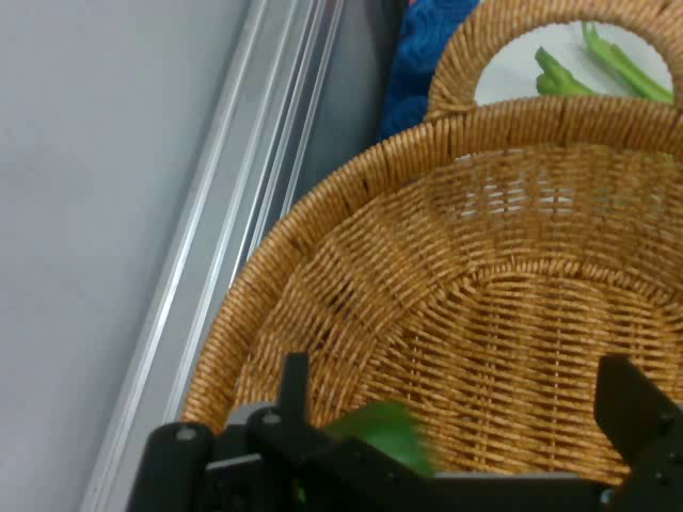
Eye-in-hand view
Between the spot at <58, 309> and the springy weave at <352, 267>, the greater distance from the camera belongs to the spot at <58, 309>.
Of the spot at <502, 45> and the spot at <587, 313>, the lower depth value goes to the spot at <502, 45>.
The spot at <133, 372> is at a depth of 44.8 cm.
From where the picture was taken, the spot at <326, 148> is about 66.4 cm away.
